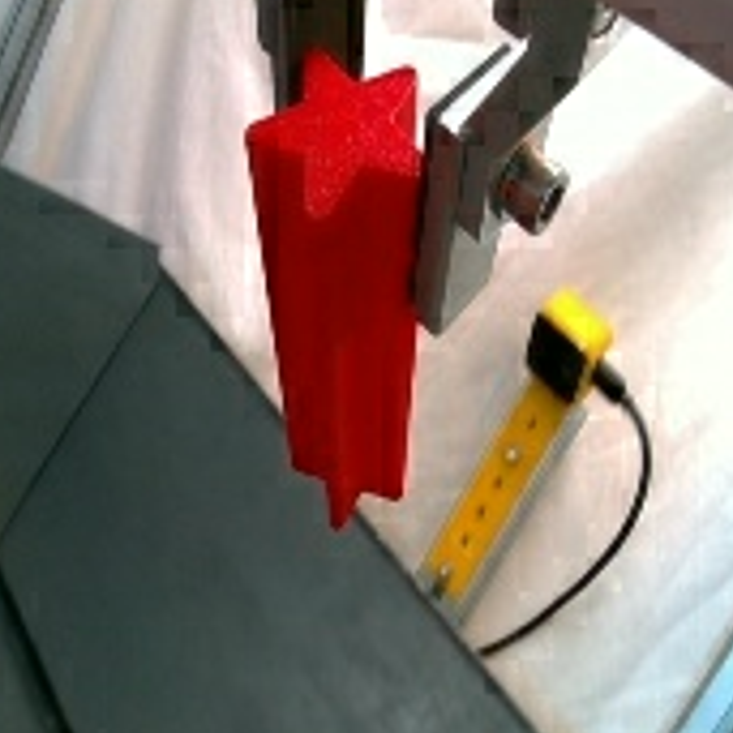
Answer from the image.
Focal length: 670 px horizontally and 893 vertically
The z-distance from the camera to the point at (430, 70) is 61.1cm.
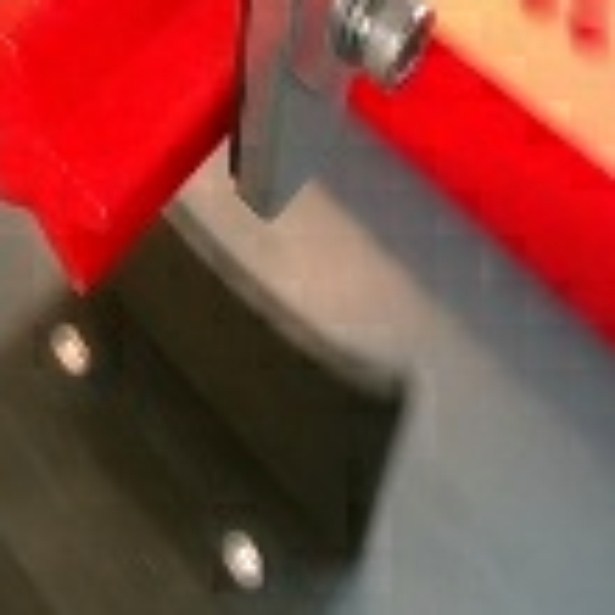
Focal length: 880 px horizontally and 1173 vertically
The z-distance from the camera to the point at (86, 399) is 27.4cm.
